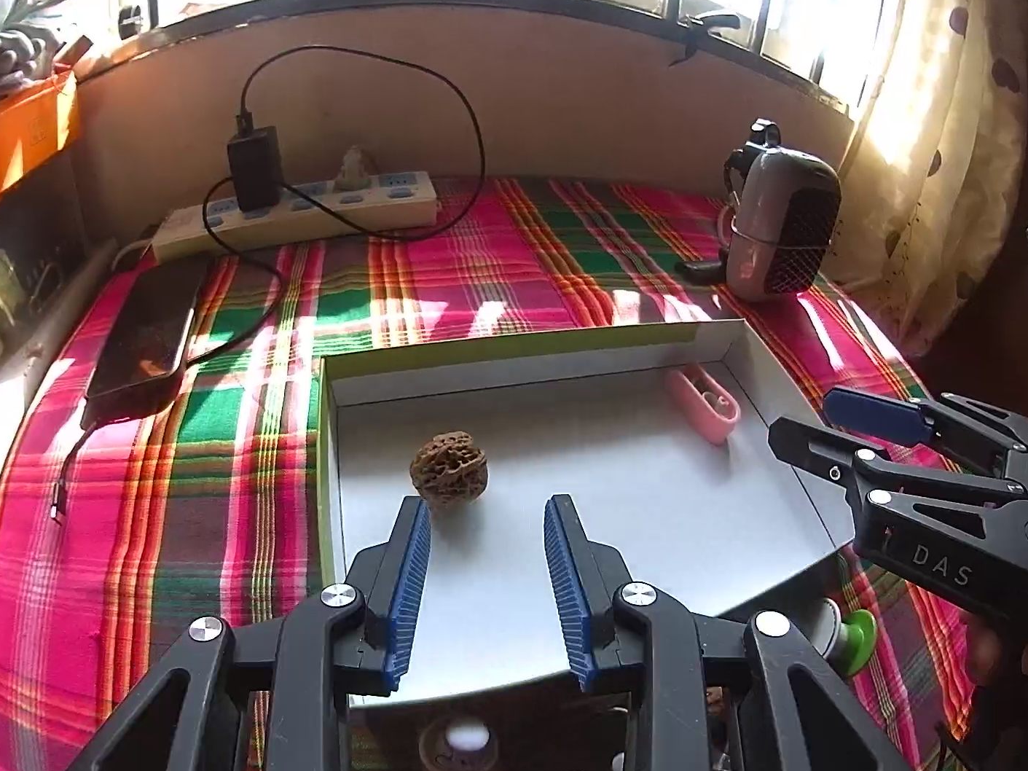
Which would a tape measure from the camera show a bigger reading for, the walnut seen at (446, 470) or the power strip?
The power strip
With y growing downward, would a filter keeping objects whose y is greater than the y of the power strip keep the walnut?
Yes
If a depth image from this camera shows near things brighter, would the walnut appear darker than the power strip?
No
